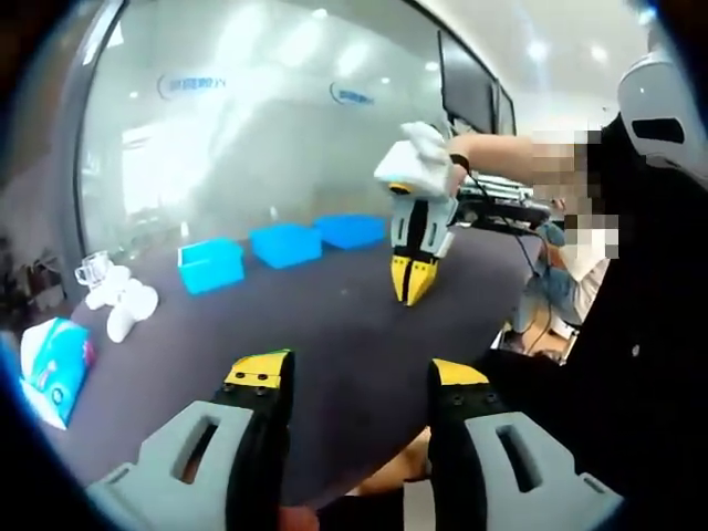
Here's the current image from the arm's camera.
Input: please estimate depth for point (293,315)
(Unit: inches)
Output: 10.6 in.
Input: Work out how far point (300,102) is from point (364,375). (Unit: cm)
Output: 84.6 cm.
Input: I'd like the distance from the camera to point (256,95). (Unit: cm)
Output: 57.3 cm.
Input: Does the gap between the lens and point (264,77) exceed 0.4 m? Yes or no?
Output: Yes.
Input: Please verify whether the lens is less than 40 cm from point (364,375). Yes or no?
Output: Yes.
